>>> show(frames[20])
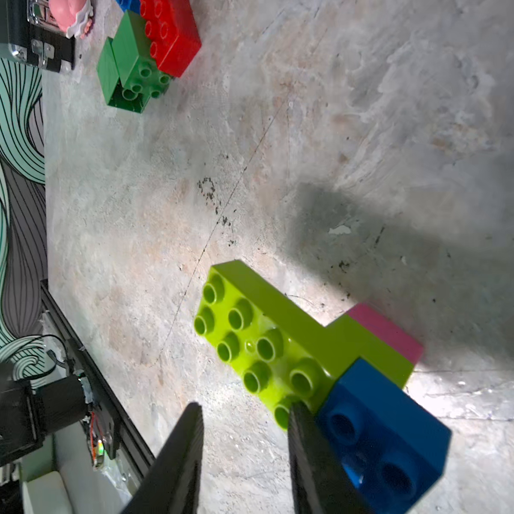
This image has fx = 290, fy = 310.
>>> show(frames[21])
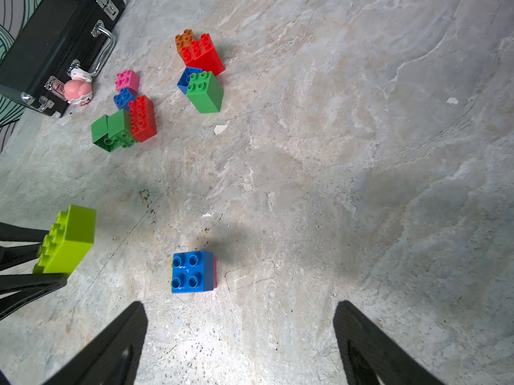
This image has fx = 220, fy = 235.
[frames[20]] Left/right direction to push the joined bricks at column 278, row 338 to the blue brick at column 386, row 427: right.
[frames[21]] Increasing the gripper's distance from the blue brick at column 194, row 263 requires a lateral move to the right.
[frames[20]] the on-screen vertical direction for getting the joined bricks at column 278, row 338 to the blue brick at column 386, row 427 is down
